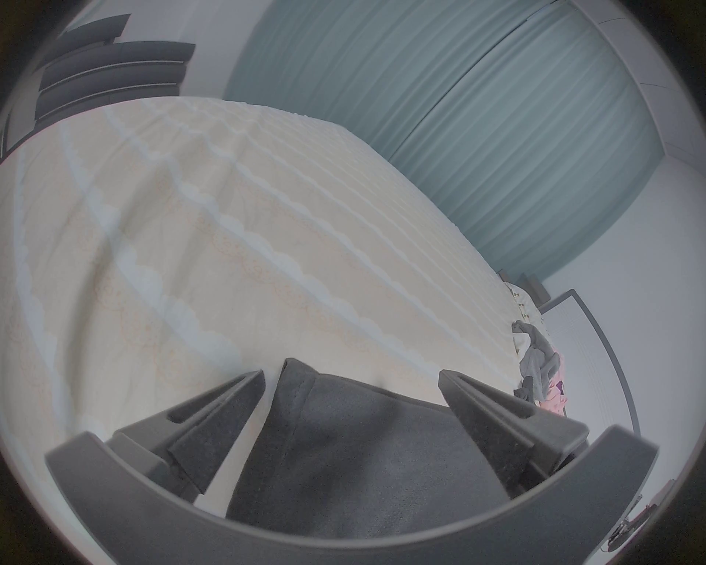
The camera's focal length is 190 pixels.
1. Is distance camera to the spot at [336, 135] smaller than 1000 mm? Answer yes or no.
Yes.
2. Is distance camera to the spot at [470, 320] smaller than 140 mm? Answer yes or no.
No.
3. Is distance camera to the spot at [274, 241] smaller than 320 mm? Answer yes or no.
Yes.
